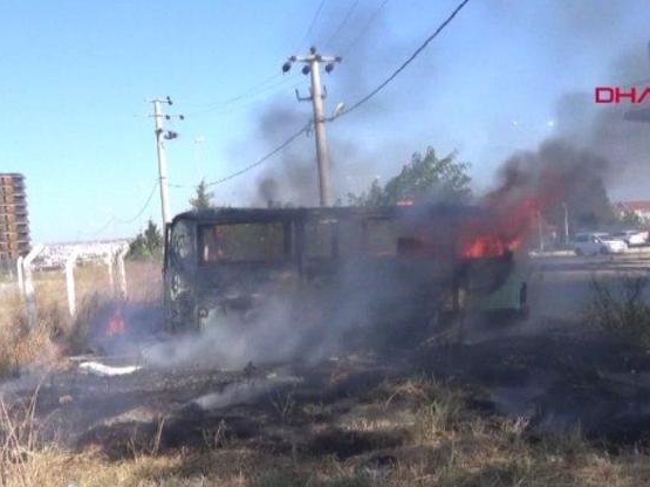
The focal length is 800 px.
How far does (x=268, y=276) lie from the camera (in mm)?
8718

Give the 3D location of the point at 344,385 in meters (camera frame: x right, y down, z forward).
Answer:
(0.16, 1.12, 6.29)

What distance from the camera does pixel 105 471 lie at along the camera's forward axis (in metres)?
4.73

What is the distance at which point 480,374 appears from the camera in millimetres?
6404

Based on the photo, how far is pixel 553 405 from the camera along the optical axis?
5502mm

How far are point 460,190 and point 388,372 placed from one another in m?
5.41

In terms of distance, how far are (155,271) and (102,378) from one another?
11967 mm

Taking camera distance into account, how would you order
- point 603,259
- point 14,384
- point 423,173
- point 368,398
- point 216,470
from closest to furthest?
point 216,470, point 368,398, point 14,384, point 423,173, point 603,259

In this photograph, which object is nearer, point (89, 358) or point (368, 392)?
point (368, 392)

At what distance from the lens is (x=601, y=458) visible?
14.7ft

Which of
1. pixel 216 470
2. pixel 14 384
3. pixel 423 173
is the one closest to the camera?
pixel 216 470

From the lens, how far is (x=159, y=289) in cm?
1640

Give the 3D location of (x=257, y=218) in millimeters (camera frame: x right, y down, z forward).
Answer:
(-760, -282, 8940)

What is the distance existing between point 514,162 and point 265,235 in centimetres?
317

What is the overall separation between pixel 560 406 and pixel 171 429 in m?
2.67

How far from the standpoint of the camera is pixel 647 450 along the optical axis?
462 cm

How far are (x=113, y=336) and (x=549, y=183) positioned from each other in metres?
6.65

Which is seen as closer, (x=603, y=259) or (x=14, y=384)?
(x=14, y=384)

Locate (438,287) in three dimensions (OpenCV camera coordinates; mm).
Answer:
(1204, 465, 8421)

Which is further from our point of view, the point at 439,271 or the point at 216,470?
the point at 439,271

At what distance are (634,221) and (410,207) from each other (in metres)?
18.8

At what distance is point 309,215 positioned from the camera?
900 cm

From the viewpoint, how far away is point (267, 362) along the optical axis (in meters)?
8.13
